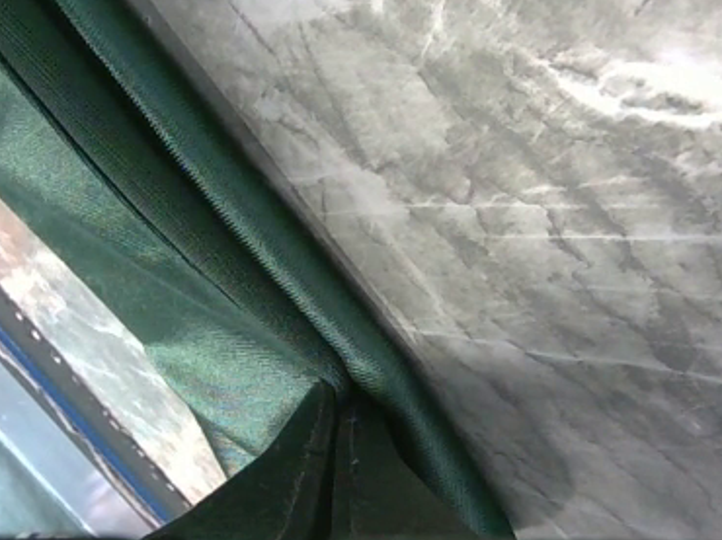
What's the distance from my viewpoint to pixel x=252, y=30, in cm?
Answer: 10.6 cm
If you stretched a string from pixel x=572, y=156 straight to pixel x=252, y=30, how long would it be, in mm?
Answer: 49 mm
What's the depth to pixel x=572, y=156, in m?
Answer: 0.083 m
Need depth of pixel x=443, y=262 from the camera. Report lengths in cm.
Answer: 10.9 cm
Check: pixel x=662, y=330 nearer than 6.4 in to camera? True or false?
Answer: true
